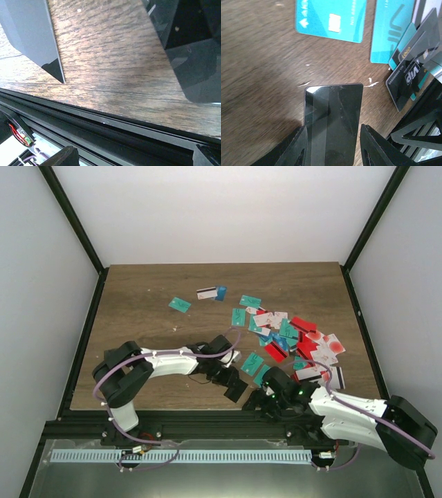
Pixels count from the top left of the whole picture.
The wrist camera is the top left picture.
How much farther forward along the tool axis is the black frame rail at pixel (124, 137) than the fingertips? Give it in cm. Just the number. 4.8
